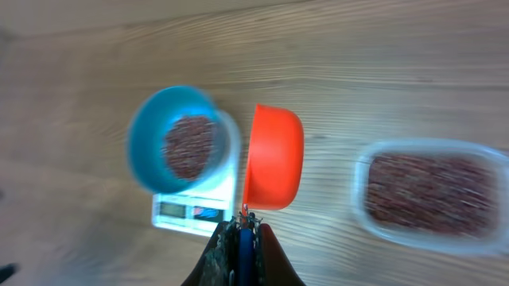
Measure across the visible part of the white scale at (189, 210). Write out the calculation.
Physical size ≈ 19.1 cm
Opposite edges: (174, 230), (240, 144)
Apparent size = √((240 − 174)² + (230 − 144)²) = 108 px
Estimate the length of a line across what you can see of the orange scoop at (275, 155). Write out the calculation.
Physical size ≈ 5.5 cm
Opposite edges: (269, 209), (281, 108)
Apparent size = √((281 − 269)² + (209 − 108)²) = 102 px
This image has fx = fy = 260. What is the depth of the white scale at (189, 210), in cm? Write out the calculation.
Distance from the camera = focal length × physical size / apparent size = 260 × 19.1 / 108 = 46.0 cm
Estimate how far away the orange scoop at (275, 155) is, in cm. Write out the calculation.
Distance from the camera = focal length × physical size / apparent size = 260 × 5.5 / 102 = 14.0 cm
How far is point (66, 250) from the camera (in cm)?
55.3
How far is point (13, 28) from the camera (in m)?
0.73
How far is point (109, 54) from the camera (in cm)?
63.8
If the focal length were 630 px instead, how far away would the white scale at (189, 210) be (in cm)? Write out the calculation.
Distance from the camera = focal length × physical size / apparent size = 630 × 19.1 / 108 = 111.4 cm
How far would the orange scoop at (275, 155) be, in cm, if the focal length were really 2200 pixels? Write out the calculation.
Distance from the camera = focal length × physical size / apparent size = 2200 × 5.5 / 102 = 118.6 cm
